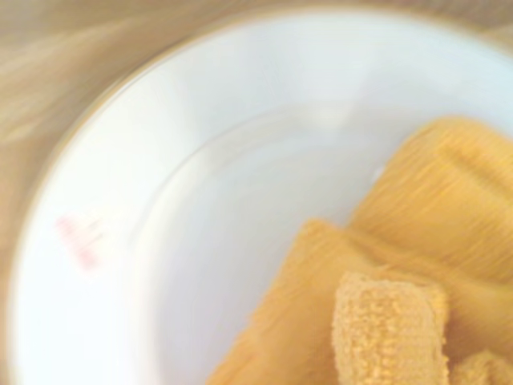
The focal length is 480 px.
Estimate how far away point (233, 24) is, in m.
0.232
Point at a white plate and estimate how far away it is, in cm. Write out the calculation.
Location: (264, 126)
Edges: (10, 357), (424, 22)
Size in pixels = √((424 − 10)² + (357 − 22)²) = 533 px
Real size ≈ 23.0 cm
Depth = focal length × real size / size in pixels = 480 × 23.0 / 533 = 20.7 cm
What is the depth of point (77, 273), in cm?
20.4
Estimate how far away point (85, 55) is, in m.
0.236
